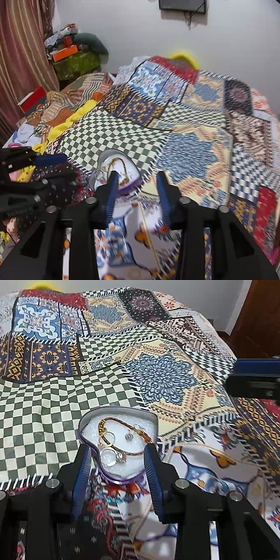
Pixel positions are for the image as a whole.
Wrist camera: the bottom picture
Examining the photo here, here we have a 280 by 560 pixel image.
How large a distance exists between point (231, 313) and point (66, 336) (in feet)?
7.209

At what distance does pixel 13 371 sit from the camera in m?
0.267

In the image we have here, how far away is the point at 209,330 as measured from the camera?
1.946ft

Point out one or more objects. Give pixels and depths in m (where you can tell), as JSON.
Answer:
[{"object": "heart-shaped jewelry tray", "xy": [85, 424], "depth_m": 0.220}, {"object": "patchwork bedspread", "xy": [58, 405], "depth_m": 0.255}, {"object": "wooden door", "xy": [278, 286]}, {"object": "beaded bracelet", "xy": [109, 424]}, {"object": "silver ring", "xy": [107, 460]}, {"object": "small stud", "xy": [129, 436], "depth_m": 0.227}]

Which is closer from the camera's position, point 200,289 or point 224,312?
point 200,289

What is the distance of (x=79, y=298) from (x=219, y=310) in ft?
5.831

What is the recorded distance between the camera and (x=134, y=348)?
1.209 ft

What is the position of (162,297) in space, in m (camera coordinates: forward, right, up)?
(0.626, 0.108, 0.497)

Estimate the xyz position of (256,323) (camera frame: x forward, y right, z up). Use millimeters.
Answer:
(1509, 1340, 1005)

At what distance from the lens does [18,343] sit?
11.47 inches

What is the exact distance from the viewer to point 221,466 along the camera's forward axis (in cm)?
20.7

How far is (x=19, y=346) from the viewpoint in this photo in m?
0.289

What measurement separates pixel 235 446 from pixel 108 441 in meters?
0.174

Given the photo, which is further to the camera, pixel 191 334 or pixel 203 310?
pixel 203 310

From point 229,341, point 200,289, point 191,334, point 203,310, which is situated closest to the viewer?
point 191,334

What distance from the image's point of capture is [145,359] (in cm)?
35.1

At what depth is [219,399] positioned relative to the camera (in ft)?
0.942

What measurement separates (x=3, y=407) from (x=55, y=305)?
0.381m
